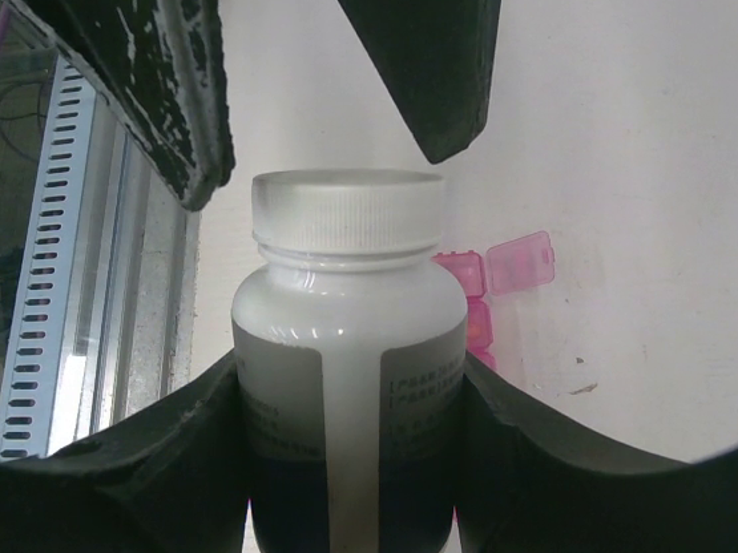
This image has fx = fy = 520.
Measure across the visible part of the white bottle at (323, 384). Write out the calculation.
True size ≈ 4.5 cm
Opposite edges: (241, 384), (459, 384)
Size in pixels = 459 − 241 = 218 px
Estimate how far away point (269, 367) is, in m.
0.096
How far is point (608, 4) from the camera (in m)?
0.350
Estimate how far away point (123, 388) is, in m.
0.321
